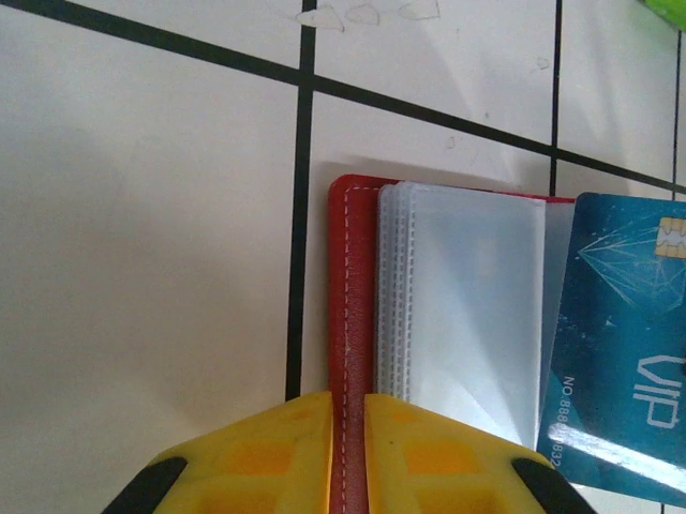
> Position of the blue VIP card w.r.t. the fingertips, camera axes x right, y down, z forward, in millimeters.
(79, -7, 28)
